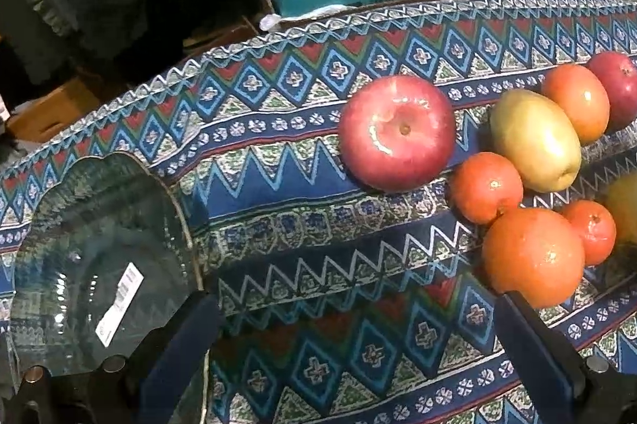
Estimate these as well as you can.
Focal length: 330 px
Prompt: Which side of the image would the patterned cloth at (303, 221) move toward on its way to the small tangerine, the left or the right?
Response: right

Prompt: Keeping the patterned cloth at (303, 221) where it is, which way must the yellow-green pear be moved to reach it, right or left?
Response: left

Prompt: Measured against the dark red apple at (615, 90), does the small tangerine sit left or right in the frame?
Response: left

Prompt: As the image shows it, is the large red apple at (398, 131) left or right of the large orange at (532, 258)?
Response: left

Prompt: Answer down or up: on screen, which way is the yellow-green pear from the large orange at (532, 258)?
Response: up

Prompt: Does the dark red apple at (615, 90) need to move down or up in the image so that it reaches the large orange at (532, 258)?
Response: down

